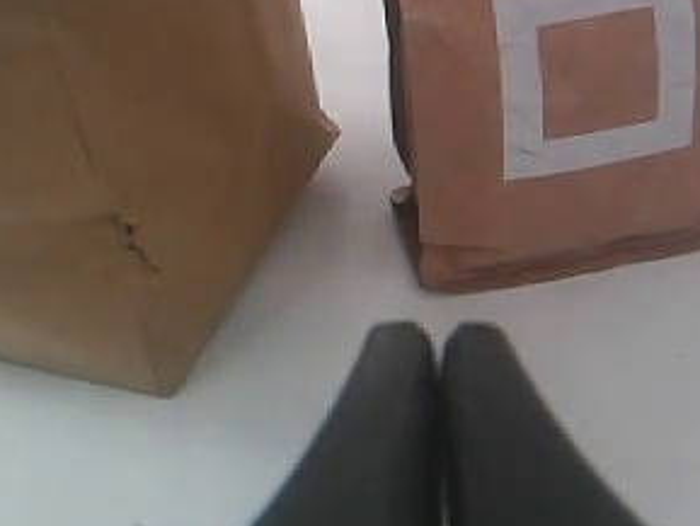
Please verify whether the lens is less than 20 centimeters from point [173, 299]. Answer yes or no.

no

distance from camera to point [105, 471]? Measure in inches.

Around 14.7 inches.

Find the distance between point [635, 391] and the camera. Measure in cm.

I'd estimate 38.4 centimeters.

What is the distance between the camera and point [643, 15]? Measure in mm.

376 millimeters, roughly.

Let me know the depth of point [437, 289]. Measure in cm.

About 42.9 centimeters from the camera.

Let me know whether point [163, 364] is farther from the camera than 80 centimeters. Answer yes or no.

no

